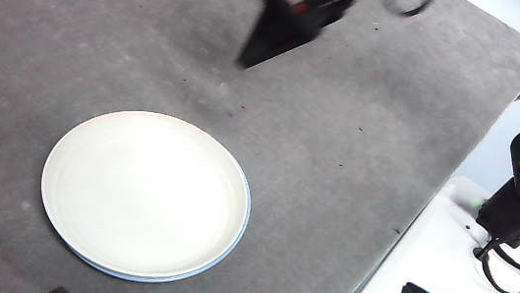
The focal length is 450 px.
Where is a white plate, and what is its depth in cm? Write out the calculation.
Pixel: (145, 195)
Endpoints: (43, 176), (248, 217)
Apparent size = √((248 - 43)² + (217 - 176)²) = 209 px
Real size ≈ 21.1 cm
Depth = focal length × real size / apparent size = 450 × 21.1 / 209 = 45.4 cm
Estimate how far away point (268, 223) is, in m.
0.491
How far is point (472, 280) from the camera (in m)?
0.496
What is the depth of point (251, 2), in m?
0.740
